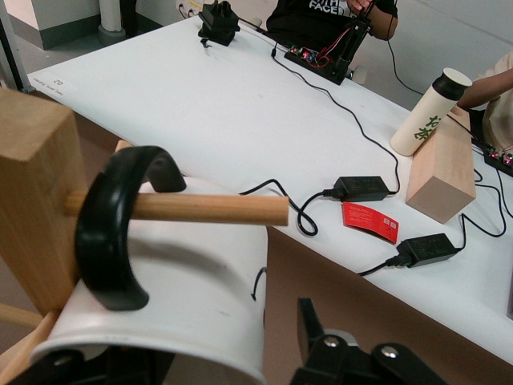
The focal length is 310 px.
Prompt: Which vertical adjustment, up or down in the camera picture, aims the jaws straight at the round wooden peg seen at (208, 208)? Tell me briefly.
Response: Up, in the image.

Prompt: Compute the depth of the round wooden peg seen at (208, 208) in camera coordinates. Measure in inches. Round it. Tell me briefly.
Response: 4 inches from the camera.

